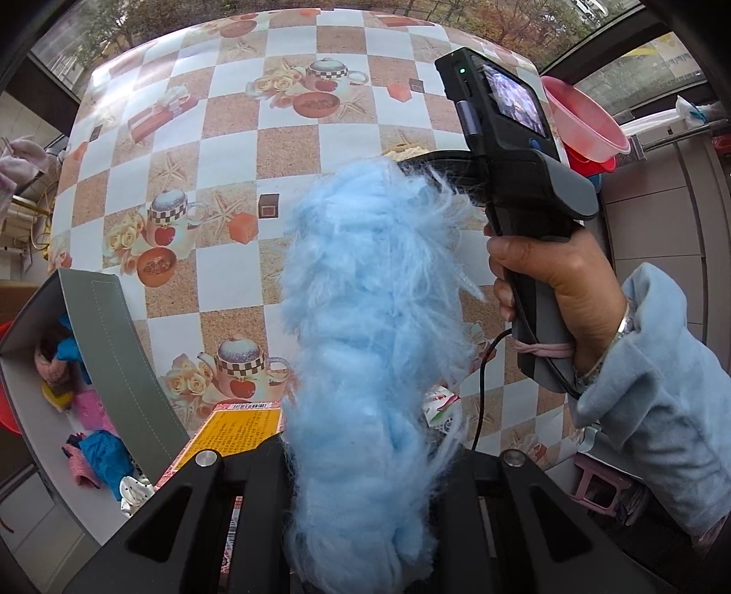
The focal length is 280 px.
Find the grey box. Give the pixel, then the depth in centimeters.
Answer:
(123, 361), 18.8 centimeters

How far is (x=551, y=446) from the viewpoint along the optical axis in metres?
0.32

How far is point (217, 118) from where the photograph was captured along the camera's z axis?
8.98 inches

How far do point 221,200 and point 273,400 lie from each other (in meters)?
0.21

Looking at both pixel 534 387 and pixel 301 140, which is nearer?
pixel 301 140

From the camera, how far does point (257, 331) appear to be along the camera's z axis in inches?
9.96

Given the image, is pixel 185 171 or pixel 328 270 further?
pixel 185 171

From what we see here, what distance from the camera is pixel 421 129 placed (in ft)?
0.89

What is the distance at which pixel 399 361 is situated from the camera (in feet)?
0.20

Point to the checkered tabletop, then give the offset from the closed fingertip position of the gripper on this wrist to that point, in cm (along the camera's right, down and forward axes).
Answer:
(228, 292), offset (-12.3, -5.3, 11.6)

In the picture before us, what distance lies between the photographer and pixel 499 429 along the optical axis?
0.31 metres

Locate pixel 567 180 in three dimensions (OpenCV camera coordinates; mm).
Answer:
(97, -61, 92)

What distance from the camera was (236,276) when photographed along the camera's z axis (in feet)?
0.81

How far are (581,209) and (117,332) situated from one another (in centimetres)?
36.1

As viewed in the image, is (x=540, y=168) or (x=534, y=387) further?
(x=534, y=387)

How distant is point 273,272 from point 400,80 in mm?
287

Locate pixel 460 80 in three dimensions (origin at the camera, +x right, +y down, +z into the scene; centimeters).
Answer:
(5.9, -13.3, 11.2)

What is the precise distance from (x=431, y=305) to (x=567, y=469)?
1.694 feet

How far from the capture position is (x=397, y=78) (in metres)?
0.26
